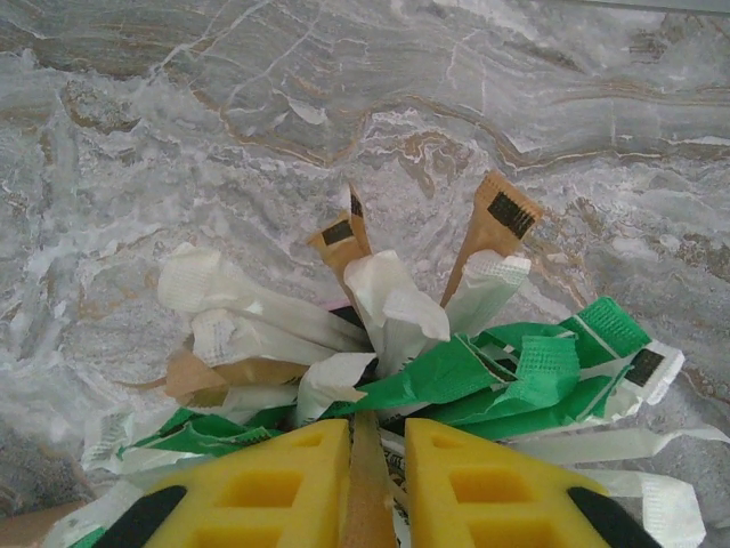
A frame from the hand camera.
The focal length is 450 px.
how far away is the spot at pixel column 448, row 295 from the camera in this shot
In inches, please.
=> 4.4
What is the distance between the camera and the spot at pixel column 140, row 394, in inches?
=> 11.3
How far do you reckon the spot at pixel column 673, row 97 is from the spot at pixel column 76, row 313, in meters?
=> 0.471
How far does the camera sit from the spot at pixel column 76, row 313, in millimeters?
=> 287
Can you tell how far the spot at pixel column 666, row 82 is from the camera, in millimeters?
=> 357
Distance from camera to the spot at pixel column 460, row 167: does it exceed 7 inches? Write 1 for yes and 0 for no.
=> 1
